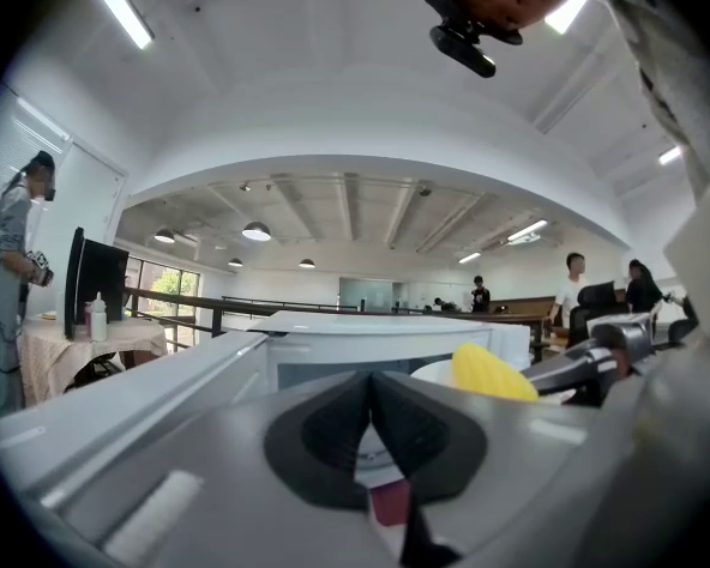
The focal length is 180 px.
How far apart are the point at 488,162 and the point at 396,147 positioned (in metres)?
0.833

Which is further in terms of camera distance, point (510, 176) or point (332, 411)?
point (510, 176)

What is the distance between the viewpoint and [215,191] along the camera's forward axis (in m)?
2.736

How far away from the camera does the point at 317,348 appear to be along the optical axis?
0.552 feet

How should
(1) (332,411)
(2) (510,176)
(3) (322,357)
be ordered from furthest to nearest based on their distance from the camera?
(2) (510,176), (3) (322,357), (1) (332,411)

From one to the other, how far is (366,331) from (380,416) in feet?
0.318

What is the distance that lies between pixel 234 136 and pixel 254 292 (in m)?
3.814

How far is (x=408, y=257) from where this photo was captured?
4536 mm

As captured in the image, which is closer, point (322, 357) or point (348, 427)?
point (348, 427)

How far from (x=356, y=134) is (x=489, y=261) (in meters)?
5.169

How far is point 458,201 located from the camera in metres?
2.991

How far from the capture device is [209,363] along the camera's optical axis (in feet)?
0.225

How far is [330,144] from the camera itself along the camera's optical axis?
1178mm

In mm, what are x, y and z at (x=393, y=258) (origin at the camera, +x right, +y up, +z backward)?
(996, 663, -4529)

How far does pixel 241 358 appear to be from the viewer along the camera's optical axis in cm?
9.5

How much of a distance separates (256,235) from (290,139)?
1921mm

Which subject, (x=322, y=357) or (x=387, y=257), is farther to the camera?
(x=387, y=257)

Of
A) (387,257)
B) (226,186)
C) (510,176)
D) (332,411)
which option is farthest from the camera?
(387,257)

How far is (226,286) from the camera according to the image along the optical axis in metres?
4.336

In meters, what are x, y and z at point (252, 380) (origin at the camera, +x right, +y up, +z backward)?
(-0.072, -0.068, -0.110)

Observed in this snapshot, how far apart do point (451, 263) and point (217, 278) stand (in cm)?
641.2

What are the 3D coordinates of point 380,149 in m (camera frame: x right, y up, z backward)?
(0.187, 1.021, -1.167)

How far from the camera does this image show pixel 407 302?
14.512ft
